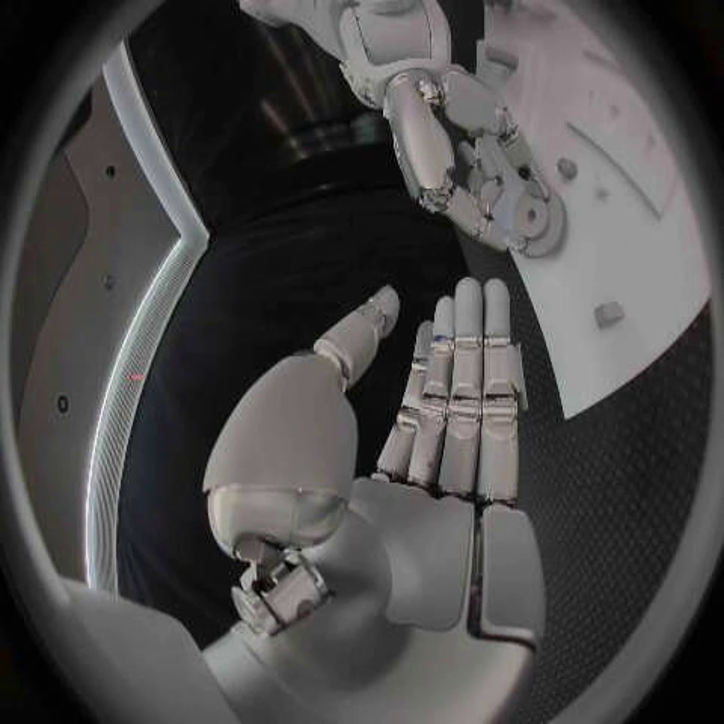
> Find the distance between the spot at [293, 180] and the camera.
1.118 m from the camera.
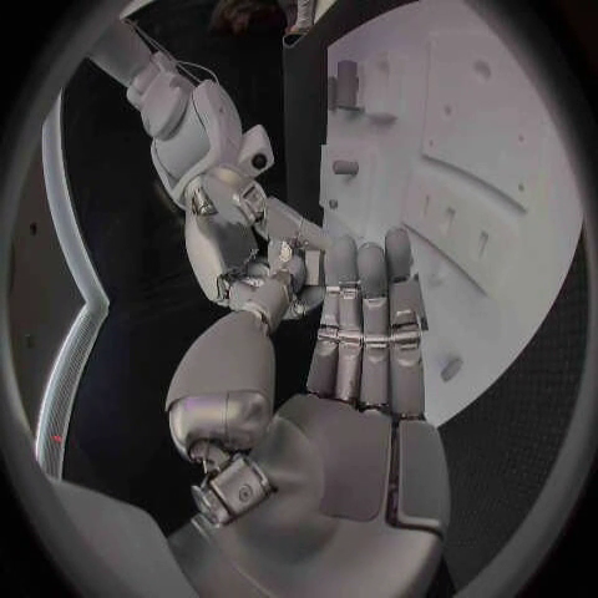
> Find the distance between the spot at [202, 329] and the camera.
0.850 m from the camera.
